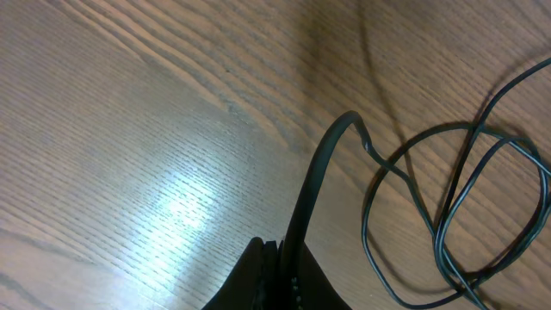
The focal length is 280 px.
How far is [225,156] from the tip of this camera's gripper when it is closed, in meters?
0.155

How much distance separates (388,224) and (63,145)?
0.294 metres

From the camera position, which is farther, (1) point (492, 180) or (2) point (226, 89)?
(1) point (492, 180)

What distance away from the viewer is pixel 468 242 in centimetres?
26.6

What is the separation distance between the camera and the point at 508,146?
24.9cm

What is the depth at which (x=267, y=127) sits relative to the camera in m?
0.238

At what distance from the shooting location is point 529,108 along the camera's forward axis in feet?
0.798

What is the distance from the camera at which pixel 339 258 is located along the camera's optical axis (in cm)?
26.4

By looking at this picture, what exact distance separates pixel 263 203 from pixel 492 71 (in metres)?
0.227

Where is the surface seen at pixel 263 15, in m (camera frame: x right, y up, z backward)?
(-0.011, 0.111, -0.221)

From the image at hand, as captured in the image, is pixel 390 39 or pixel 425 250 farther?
pixel 425 250

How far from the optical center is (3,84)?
22.3cm

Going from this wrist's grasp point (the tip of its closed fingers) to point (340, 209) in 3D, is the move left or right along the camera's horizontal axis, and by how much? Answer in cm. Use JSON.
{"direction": "right", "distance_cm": 5.8}

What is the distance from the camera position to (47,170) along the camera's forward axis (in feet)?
0.778

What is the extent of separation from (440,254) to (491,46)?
0.189 meters

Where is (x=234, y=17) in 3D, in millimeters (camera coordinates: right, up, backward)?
(-34, 109, -220)

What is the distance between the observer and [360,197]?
253 mm

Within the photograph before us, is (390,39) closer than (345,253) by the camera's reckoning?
Yes

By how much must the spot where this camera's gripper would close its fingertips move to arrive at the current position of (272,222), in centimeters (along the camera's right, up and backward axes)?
(-0.4, -2.7, -15.9)

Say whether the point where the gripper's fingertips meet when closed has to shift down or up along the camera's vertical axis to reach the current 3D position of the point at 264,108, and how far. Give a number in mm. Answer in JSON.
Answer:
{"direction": "up", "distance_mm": 73}

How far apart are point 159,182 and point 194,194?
0.102 feet

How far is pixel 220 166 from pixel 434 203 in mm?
197

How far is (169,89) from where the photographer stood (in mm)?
228

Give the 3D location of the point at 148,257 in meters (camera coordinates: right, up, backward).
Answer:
(-0.119, -0.095, -0.256)

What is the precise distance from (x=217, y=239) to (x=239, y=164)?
2.92 inches
